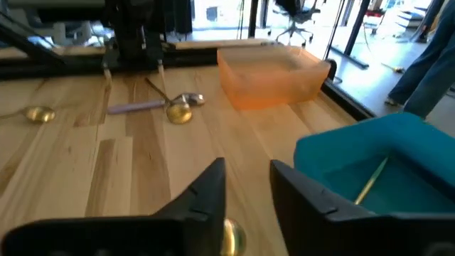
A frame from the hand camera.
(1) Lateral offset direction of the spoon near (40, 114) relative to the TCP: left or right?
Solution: Left.
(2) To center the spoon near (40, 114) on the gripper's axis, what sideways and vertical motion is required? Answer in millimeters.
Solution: 306 mm to the left; 47 mm down.
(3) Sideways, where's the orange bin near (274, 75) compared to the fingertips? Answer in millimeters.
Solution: 58 mm to the right.
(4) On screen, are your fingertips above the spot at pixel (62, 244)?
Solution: Yes.
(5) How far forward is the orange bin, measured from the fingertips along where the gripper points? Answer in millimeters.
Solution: 291 mm.
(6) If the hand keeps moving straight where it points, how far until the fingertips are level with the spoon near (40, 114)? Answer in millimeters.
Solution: 239 mm.
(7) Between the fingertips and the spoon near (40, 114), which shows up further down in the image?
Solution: The fingertips.
